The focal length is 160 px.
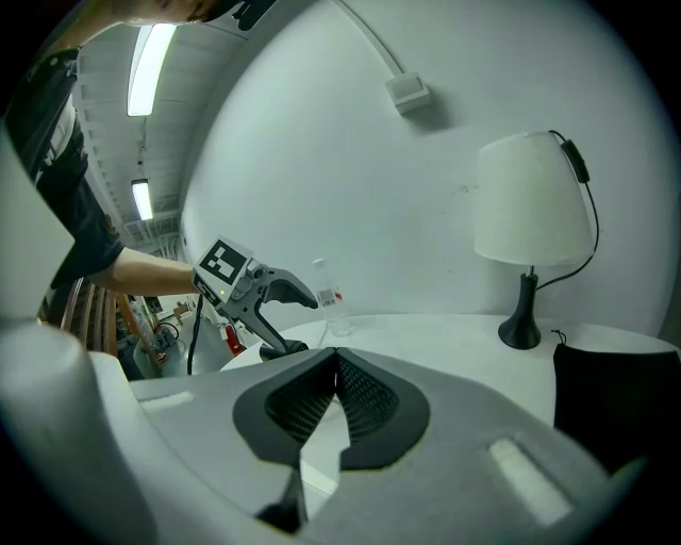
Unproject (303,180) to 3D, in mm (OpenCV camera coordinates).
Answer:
(-123, -307, 498)

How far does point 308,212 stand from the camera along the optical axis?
1.747 feet

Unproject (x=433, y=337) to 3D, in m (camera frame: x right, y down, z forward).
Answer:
(0.216, 0.155, 0.324)

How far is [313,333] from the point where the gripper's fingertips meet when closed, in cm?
40.8

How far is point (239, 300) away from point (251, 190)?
2.266 feet

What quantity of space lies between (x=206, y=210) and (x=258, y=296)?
1485 millimetres

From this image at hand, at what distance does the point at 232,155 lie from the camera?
69.7 cm

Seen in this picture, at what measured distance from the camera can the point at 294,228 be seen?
592 millimetres

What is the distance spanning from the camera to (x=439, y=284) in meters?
0.38

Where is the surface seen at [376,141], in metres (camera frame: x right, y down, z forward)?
(0.093, -0.333, 0.342)

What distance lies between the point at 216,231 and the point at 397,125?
4.531 feet

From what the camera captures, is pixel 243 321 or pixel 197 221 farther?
pixel 197 221

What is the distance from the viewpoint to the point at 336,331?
438mm

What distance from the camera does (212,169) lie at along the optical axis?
2.925ft

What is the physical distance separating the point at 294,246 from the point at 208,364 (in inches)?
86.14

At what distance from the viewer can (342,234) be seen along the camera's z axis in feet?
1.60

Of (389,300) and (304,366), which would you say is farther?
(389,300)

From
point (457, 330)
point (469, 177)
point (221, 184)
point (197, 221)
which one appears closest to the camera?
point (469, 177)

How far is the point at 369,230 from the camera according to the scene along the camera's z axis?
43.7cm

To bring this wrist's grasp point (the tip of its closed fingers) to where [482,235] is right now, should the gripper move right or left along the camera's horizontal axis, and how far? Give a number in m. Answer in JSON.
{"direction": "right", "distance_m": 0.240}

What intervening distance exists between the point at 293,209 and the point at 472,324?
66.0 centimetres

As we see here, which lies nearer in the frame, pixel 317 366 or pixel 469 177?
pixel 317 366

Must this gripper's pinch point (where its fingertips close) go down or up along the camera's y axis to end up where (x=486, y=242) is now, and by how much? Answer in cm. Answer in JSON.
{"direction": "up", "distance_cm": 9.7}

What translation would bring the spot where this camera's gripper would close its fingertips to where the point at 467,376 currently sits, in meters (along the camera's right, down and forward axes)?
(0.227, 0.129, 0.098)

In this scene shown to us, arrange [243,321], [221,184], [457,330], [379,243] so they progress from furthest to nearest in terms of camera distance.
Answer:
[221,184] > [379,243] > [457,330] > [243,321]

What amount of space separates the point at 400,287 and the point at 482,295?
0.717 ft

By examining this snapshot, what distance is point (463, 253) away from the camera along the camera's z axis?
1.069 feet
